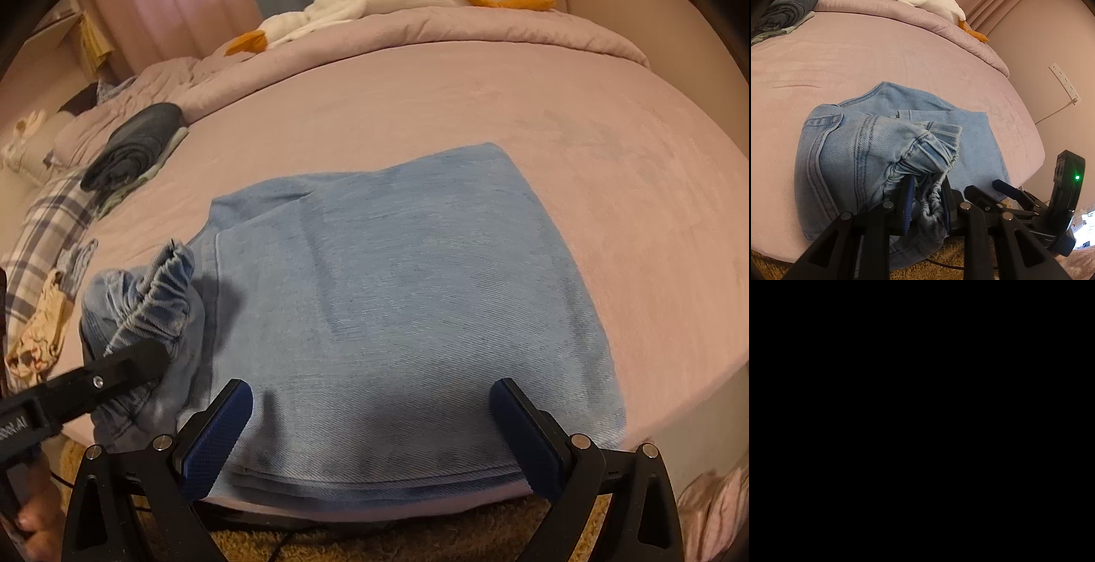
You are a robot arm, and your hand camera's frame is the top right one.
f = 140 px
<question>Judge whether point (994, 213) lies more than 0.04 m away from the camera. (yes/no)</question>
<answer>Yes</answer>
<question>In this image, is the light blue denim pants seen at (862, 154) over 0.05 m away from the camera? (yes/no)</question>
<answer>Yes</answer>
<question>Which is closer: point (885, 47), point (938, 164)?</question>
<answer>Point (938, 164)</answer>
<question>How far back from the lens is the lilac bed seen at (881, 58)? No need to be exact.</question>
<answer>0.24 m</answer>
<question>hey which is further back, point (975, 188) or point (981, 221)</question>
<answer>Point (975, 188)</answer>
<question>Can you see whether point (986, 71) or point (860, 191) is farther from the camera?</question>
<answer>Point (986, 71)</answer>
